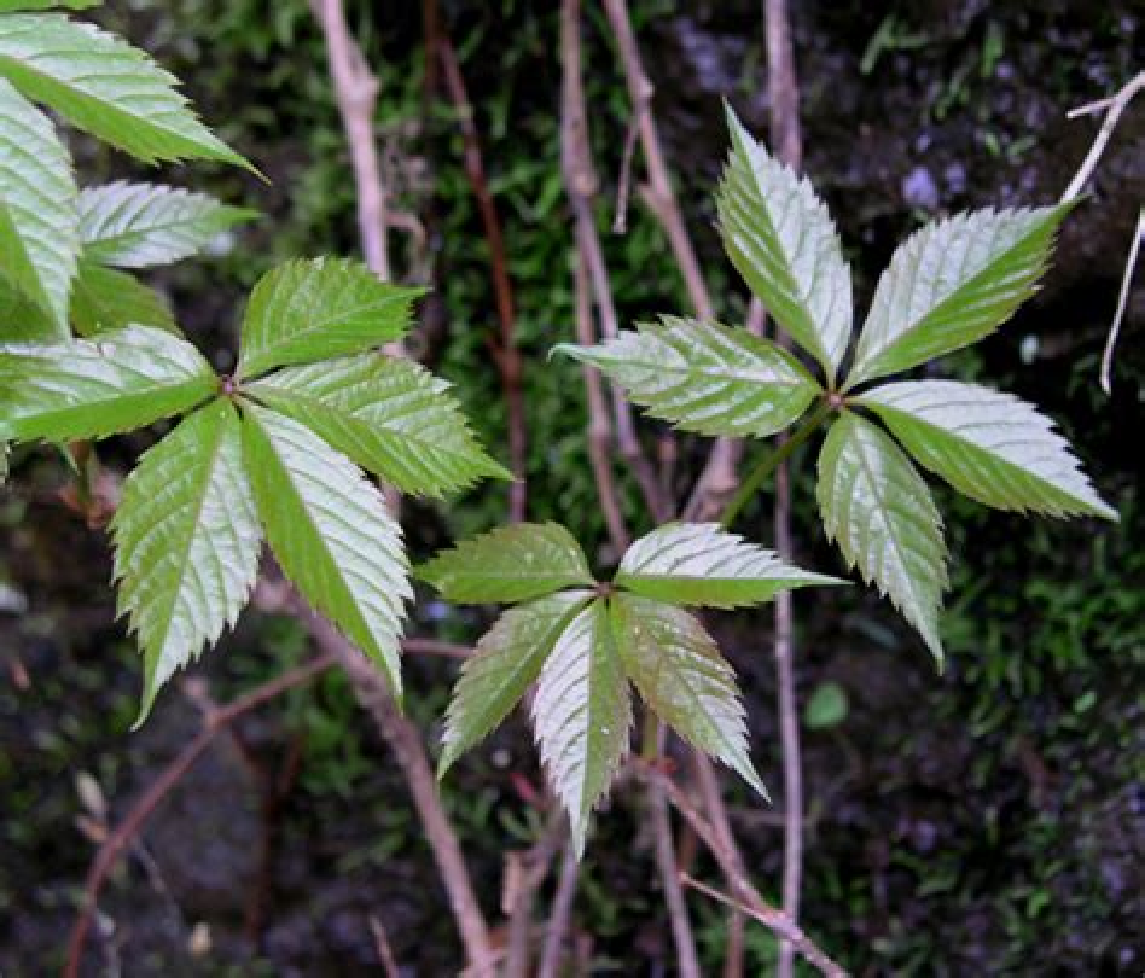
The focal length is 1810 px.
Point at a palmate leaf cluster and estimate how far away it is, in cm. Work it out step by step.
Position in the image: (890, 341)
Opposite edges: (721, 230), (1112, 515)
Apparent size = √((1112 − 721)² + (515 − 230)²) = 484 px
Actual size ≈ 9.7 cm
Distance = focal length × actual size / apparent size = 1810 × 9.7 / 484 = 36.3 cm
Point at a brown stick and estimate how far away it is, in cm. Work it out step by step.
Position in the image: (322, 631)
Opposite edges: (336, 1), (481, 971)
Apparent size = √((481 − 336)² + (971 − 1)²) = 981 px
Actual size ≈ 25.0 cm
Distance = focal length × actual size / apparent size = 1810 × 25.0 / 981 = 46.1 cm
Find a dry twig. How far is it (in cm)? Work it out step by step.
Position in the image: (498, 276)
Opposite edges: (440, 30), (522, 517)
Apparent size = √((522 − 440)² + (517 − 30)²) = 494 px
Actual size ≈ 14.1 cm
Distance = focal length × actual size / apparent size = 1810 × 14.1 / 494 = 51.7 cm
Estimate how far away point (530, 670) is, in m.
0.369
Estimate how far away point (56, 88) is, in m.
0.342
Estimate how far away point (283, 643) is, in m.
0.555
